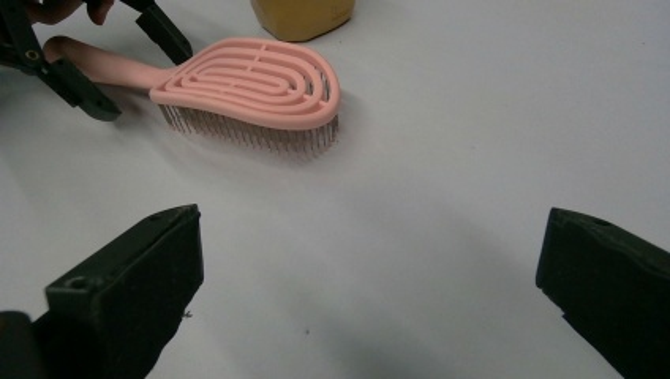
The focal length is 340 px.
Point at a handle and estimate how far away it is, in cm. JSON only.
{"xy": [109, 68], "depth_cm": 23.1}
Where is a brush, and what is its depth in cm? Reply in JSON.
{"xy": [250, 93], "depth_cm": 18.7}
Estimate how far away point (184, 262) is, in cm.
7.9
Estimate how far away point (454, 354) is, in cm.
13.1
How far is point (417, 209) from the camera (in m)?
0.17
